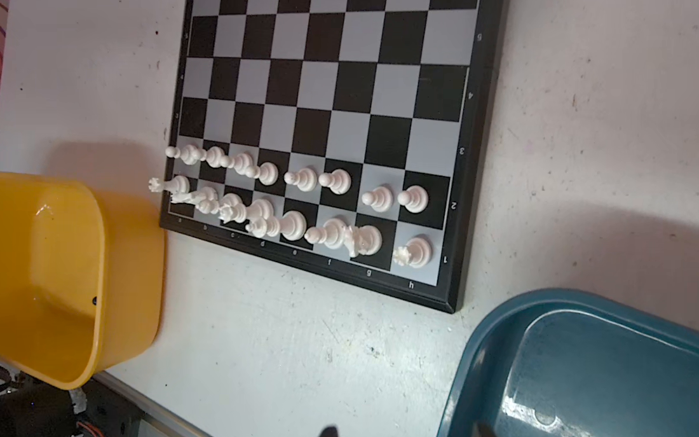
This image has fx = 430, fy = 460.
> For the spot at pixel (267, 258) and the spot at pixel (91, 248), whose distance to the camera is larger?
spot at pixel (91, 248)
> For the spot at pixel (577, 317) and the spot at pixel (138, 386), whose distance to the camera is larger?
spot at pixel (138, 386)
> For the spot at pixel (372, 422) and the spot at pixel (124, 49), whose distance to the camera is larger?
spot at pixel (124, 49)
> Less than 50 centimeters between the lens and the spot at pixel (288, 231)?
yes
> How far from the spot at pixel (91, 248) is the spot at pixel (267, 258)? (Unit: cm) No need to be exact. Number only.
25
